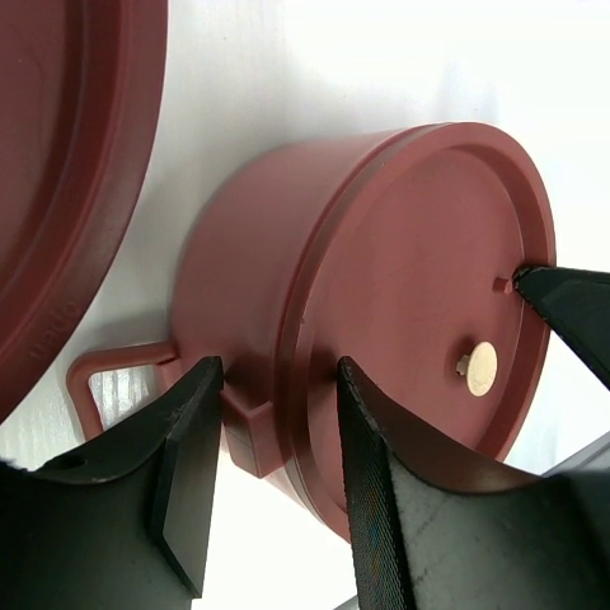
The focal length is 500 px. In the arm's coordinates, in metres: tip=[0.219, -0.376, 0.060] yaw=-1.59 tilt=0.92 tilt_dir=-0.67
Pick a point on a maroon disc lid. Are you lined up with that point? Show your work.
Maroon disc lid: at (9, 111)
Spot straight below the gripper: (275, 369)
Error right in the picture ≈ -0.059 m
Error up in the picture ≈ 0.074 m
Picture right, in the arm's axes = (cos(yaw), sin(yaw)) = (cos(-1.59), sin(-1.59)) = (-0.019, -1.000)
Picture up, in the arm's axes = (-sin(yaw), cos(yaw)) = (1.000, -0.019)
Move = error right * picture right + error up * picture up = -0.059 * (-0.019, -1.000) + 0.074 * (1.000, -0.019) = (0.075, 0.058) m
New position = tip + move = (0.219, -0.376) + (0.075, 0.058) = (0.294, -0.318) m
Distance to move = sqrt(0.075^2 + 0.058^2) = 0.095 m
Lined up (within 0.02 m)? 0.095 >= 0.02, so no
